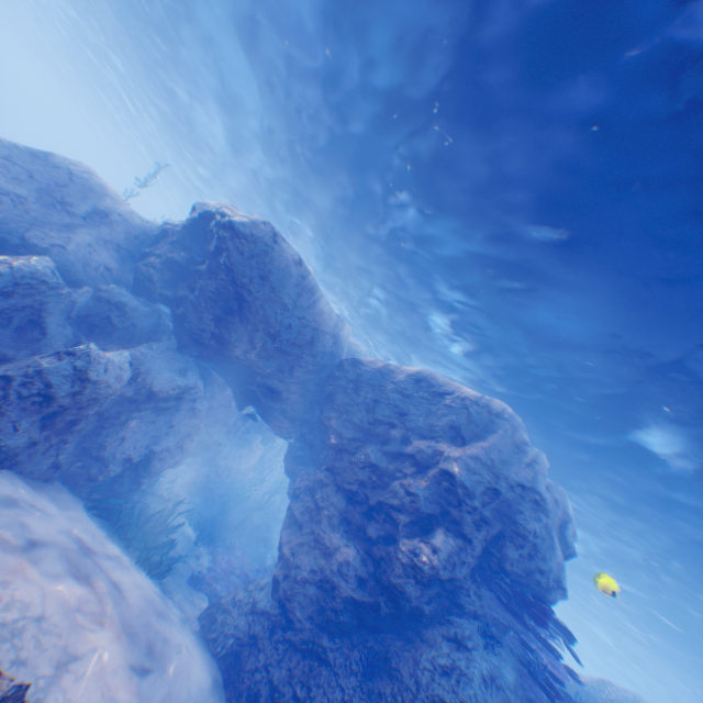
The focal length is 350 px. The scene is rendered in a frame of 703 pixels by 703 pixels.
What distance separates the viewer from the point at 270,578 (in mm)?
9328

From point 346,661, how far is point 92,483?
6.79 meters

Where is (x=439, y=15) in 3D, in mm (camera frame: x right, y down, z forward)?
(1671, -6340, 6641)

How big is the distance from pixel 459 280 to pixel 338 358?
4815 mm

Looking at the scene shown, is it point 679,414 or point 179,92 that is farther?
point 179,92

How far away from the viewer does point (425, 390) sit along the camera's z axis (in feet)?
31.8

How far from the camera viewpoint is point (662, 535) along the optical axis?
13016 mm

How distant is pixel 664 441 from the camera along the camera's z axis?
32.0ft

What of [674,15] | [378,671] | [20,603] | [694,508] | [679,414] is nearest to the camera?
[20,603]

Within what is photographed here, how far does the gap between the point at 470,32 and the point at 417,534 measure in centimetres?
998

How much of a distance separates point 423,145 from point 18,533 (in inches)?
428

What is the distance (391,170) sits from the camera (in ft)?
34.6

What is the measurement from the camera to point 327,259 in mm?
19047

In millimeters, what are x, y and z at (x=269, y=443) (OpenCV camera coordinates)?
(-4107, 4603, 17641)

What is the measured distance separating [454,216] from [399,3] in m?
4.69

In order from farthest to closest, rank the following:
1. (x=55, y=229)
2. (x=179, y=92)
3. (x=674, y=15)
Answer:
(x=179, y=92), (x=55, y=229), (x=674, y=15)

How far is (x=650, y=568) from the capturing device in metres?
15.5

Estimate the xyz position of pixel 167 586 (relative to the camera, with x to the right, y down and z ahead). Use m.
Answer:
(-4.69, 5.97, 8.95)

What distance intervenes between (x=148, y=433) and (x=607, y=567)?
23729 mm

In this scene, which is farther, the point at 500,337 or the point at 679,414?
the point at 500,337

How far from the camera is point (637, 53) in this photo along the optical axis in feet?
16.5

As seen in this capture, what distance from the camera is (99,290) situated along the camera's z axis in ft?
26.6

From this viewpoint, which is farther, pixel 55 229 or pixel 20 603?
pixel 55 229
